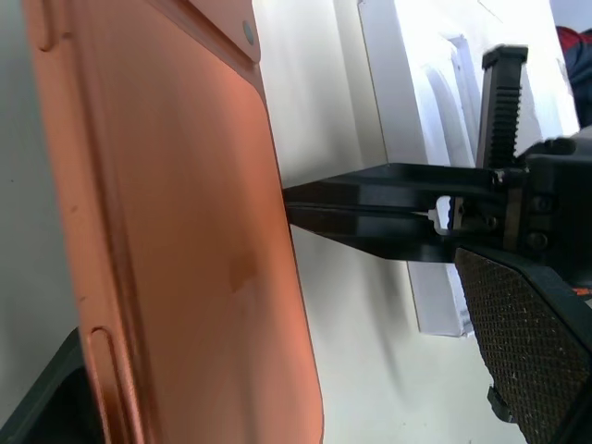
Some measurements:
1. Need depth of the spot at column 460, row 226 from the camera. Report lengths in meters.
0.139m.
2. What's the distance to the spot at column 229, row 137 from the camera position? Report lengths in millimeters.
96mm.
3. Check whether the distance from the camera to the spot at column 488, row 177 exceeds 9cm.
Yes.
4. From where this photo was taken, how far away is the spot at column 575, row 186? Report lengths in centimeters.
11.4cm.
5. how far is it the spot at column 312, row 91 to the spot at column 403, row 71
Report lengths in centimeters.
5.9cm.
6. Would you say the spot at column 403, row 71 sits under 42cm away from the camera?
Yes.
